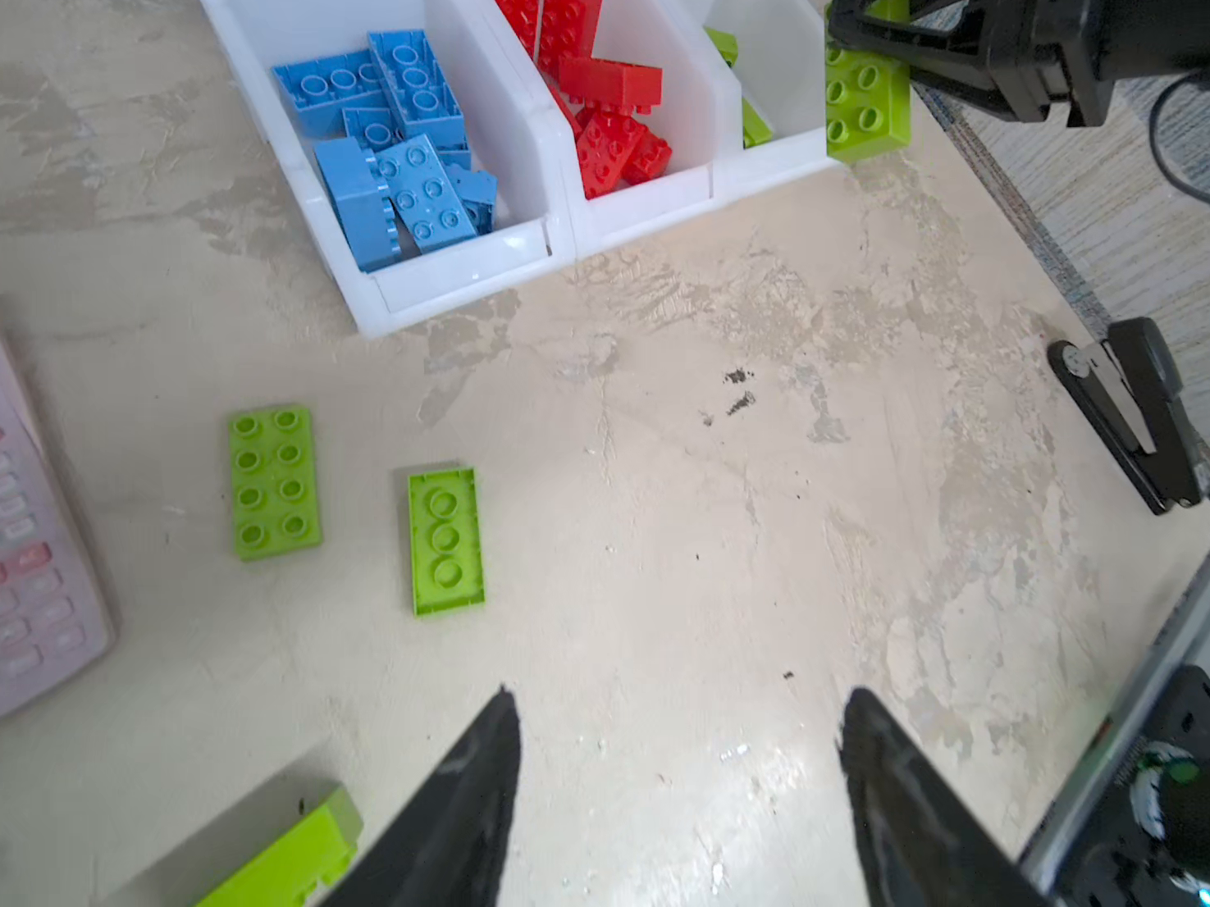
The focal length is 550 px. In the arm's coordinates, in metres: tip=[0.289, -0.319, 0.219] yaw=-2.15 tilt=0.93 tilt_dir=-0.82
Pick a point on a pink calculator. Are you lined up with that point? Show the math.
Pink calculator: at (52, 617)
Where the gripper would land if lowered vertically: (548, 685)
Offset right in the image: about -0.193 m
Offset up in the image: about 0.024 m
Image right, in the arm's axes = (cos(yaw), sin(yaw)) = (cos(-2.15), sin(-2.15)) = (-0.547, -0.837)
Image up, in the arm's axes = (-sin(yaw), cos(yaw)) = (0.837, -0.547)
Move = offset right * image right + offset up * image up = -0.193 * (-0.547, -0.837) + 0.024 * (0.837, -0.547) = (0.126, 0.148) m
New position = tip + move = (0.289, -0.319) + (0.126, 0.148) = (0.415, -0.171) m
Length of the move = sqrt(0.126^2 + 0.148^2) = 0.194 m
Lined up (within 0.02 m)? 0.194 >= 0.02, so no
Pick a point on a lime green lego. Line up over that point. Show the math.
Lime green lego: at (271, 433)
Where the gripper would land if lowered vertically: (548, 685)
Offset right in the image: about -0.139 m
Offset up in the image: about 0.103 m
Image right, in the arm's axes = (cos(yaw), sin(yaw)) = (cos(-2.15), sin(-2.15)) = (-0.547, -0.837)
Image up, in the arm's axes = (-sin(yaw), cos(yaw)) = (0.837, -0.547)
Move = offset right * image right + offset up * image up = -0.139 * (-0.547, -0.837) + 0.103 * (0.837, -0.547) = (0.162, 0.060) m
New position = tip + move = (0.289, -0.319) + (0.162, 0.060) = (0.451, -0.259) m
Length of the move = sqrt(0.162^2 + 0.060^2) = 0.173 m
Lined up already (within 0.02 m)? 0.173 >= 0.02, so no
